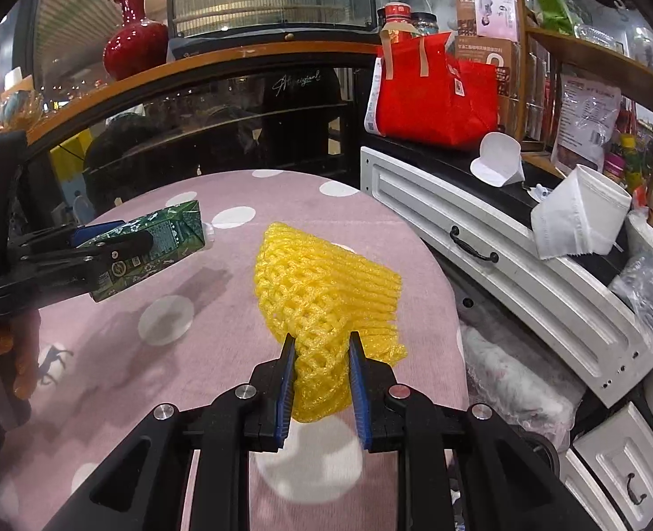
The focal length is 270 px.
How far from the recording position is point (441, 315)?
9.02 inches

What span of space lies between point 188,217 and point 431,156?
18.19 inches

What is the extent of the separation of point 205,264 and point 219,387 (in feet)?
0.558

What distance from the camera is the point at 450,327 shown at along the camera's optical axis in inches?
8.54

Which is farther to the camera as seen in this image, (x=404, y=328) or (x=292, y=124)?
(x=292, y=124)

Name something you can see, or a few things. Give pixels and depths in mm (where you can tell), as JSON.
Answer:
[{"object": "green carton", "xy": [158, 247], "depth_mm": 187}, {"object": "white cabinet", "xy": [501, 259], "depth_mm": 385}, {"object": "table", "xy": [190, 330], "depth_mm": 230}, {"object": "yellow foam net", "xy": [328, 285]}]

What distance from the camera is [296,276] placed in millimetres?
121

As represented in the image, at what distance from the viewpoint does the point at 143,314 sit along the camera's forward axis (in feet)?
0.803

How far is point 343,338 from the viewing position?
0.105 meters

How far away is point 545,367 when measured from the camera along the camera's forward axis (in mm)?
374

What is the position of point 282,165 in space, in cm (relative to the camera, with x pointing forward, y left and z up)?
(126.2, 21.5, 48.9)

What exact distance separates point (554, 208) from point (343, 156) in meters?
1.179

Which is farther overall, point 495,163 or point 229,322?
point 495,163

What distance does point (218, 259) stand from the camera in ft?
1.029

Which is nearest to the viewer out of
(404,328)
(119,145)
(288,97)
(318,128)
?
(404,328)

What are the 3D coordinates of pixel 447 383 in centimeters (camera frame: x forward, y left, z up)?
(17.7, -9.1, -8.8)

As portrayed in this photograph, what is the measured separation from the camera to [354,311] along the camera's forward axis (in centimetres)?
12.1

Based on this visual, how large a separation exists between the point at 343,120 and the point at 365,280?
128.7 centimetres
